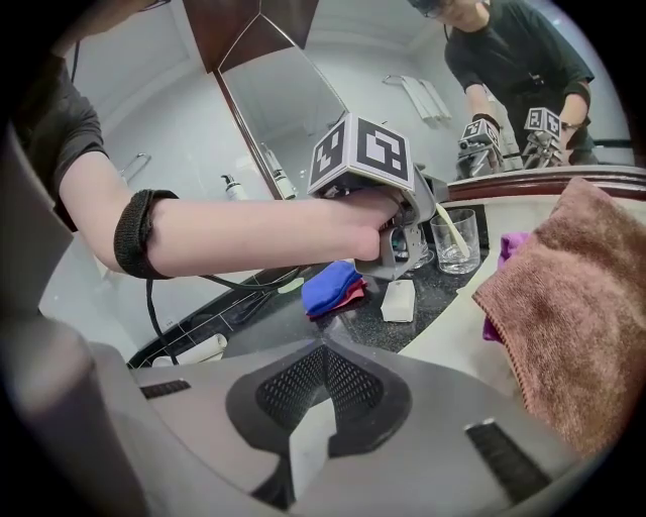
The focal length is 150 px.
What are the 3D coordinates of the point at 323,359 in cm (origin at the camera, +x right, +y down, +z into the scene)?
(-0.1, 6.6, 9.2)

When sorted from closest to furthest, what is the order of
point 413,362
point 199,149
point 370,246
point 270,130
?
1. point 413,362
2. point 370,246
3. point 199,149
4. point 270,130

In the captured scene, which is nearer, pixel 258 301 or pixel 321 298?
pixel 321 298

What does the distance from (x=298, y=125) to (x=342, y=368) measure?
218.3 centimetres

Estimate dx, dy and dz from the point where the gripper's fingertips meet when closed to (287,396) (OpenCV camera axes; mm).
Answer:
(-12, 15, -46)

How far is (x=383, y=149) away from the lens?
0.11m

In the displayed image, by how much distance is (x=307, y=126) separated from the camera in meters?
1.46

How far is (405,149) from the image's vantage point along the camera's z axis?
11.2 cm

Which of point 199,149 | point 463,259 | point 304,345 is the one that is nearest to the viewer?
point 304,345

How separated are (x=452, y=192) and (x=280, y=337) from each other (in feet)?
1.48

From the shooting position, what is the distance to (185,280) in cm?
52.3

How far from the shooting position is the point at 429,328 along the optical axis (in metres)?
0.16

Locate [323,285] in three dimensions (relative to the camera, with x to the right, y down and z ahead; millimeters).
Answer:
(-3, 57, 370)

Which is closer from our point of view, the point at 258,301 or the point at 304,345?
the point at 304,345

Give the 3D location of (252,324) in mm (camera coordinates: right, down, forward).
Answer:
(-216, 188, 415)

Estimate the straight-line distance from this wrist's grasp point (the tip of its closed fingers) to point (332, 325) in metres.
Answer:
0.17

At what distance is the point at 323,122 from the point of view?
150.4cm

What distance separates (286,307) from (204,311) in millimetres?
454

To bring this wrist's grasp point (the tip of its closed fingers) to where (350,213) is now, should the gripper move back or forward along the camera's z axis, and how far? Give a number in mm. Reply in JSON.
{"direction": "forward", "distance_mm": 23}

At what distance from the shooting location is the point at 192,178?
455 millimetres

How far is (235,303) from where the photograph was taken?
593 mm

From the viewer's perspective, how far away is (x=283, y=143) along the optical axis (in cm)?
144.7

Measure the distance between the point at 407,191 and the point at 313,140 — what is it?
1970 mm

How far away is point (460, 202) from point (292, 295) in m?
0.50

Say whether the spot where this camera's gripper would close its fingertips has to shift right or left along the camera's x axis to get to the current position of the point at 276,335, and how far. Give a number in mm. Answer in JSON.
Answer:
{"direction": "left", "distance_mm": 102}

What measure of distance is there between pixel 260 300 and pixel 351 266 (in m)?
0.40

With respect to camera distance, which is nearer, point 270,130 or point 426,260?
point 426,260
